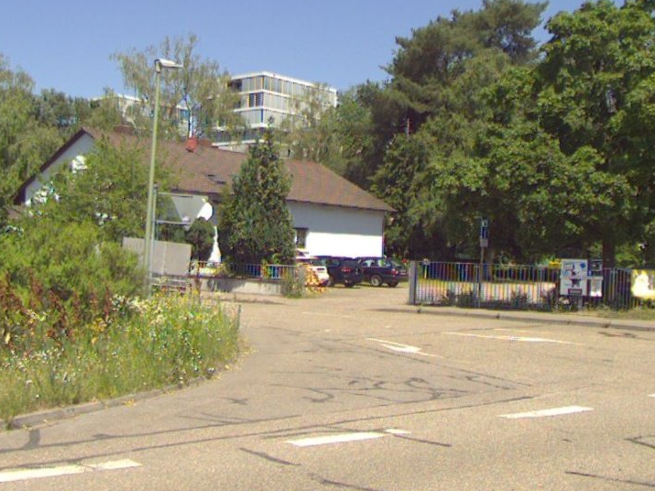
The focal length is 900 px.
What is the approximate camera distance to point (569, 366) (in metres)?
14.2

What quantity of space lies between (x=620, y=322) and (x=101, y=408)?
1760 centimetres

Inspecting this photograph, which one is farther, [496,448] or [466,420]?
[466,420]

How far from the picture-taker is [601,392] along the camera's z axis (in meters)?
11.7

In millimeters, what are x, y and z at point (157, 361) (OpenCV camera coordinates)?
(-2172, 1416, 11250)

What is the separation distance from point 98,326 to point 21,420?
3012mm

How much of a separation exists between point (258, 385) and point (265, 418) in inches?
83.3

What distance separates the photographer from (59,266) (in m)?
12.7

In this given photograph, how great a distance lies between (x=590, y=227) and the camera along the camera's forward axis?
1102 inches

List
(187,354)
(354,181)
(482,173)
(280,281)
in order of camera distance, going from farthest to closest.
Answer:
1. (354,181)
2. (280,281)
3. (482,173)
4. (187,354)

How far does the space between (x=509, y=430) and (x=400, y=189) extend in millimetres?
56492

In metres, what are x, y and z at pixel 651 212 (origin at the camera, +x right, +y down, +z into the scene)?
(9.25, -0.91, 27.85)

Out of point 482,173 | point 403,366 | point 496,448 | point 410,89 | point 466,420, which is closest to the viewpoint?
point 496,448

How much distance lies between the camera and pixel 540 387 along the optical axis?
11.9m

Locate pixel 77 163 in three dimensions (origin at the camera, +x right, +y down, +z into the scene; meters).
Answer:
(-11.33, -3.57, 39.71)

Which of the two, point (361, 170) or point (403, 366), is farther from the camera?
point (361, 170)

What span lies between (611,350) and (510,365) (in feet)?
11.3

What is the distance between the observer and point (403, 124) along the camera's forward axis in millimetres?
66042

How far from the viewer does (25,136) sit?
74817 millimetres

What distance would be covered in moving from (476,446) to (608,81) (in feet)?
74.9

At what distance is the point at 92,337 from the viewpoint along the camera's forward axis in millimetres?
10902

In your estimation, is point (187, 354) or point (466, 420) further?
point (187, 354)

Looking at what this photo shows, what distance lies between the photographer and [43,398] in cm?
858
